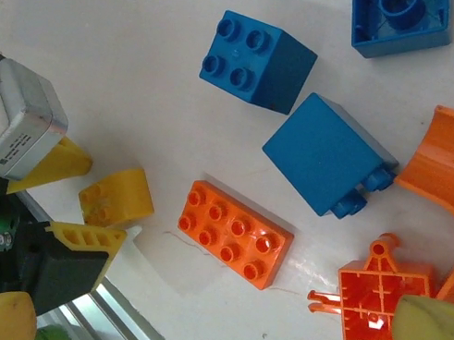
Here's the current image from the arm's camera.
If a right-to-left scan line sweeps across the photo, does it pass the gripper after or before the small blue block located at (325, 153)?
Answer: after
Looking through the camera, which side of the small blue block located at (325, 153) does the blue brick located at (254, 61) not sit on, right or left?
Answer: right
